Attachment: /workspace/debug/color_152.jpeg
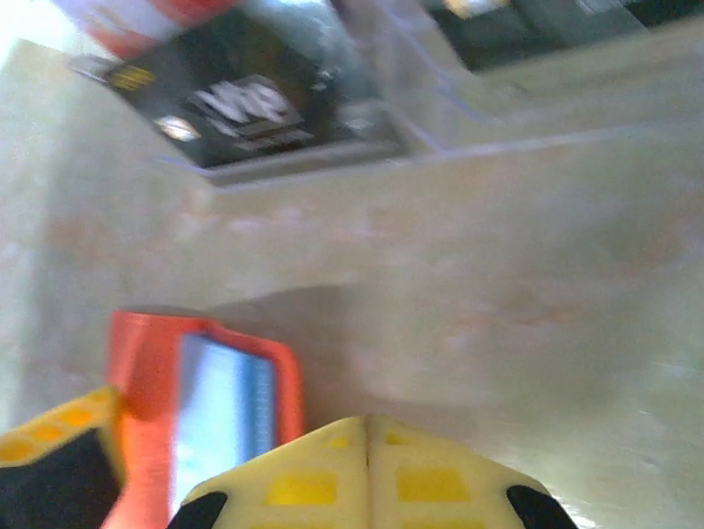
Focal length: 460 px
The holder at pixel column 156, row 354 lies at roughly 19 cm from the camera.
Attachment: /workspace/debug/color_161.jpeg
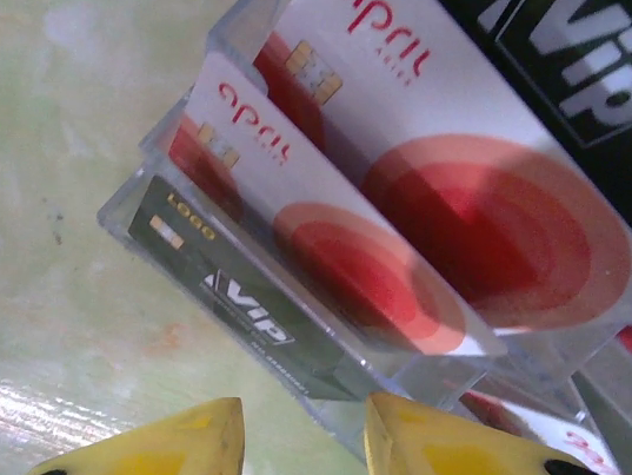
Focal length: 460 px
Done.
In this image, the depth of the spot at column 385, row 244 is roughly 10 cm.
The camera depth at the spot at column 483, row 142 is 8 cm.
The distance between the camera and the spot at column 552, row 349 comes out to 10 cm.
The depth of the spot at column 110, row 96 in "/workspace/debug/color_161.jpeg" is 15 cm.
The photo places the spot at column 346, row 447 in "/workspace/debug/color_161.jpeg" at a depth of 17 cm.
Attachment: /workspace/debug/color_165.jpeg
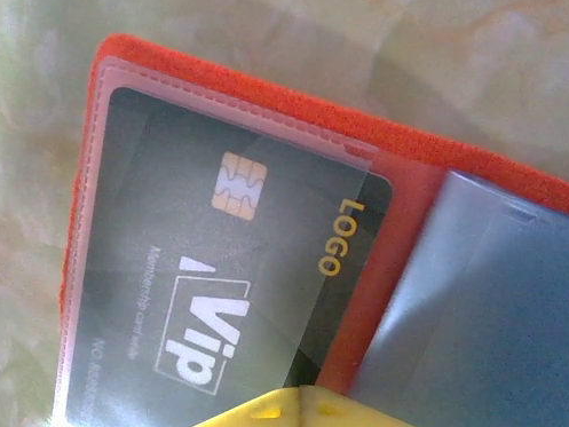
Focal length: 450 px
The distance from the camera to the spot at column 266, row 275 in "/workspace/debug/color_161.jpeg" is 11 cm.
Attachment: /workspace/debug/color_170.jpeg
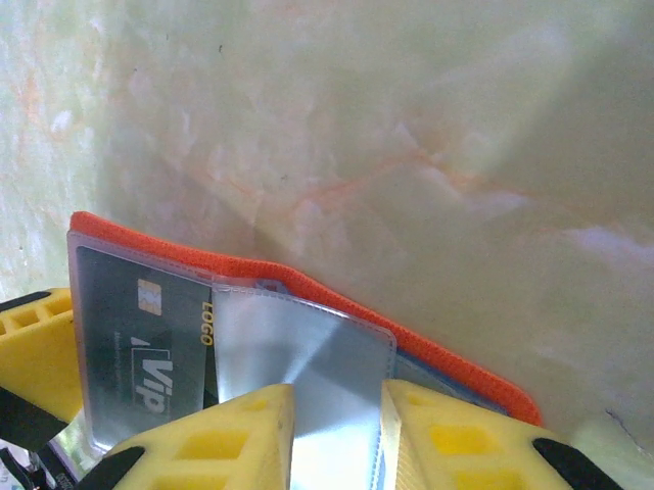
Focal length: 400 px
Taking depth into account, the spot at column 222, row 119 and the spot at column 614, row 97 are 10 cm apart.
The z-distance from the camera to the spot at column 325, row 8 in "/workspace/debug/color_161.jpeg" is 8 cm.
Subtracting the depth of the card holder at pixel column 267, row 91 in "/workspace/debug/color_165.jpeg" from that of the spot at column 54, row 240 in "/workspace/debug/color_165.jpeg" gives 7 cm.
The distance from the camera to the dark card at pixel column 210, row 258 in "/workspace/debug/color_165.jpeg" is 9 cm.
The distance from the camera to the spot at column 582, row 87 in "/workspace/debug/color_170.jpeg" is 6 cm.
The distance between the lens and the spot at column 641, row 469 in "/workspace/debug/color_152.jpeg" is 10 cm.
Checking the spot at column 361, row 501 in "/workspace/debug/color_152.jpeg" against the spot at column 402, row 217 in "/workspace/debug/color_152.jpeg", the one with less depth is the spot at column 361, row 501 in "/workspace/debug/color_152.jpeg".
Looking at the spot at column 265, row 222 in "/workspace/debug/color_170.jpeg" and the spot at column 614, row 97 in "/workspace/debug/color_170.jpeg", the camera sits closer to the spot at column 614, row 97 in "/workspace/debug/color_170.jpeg".
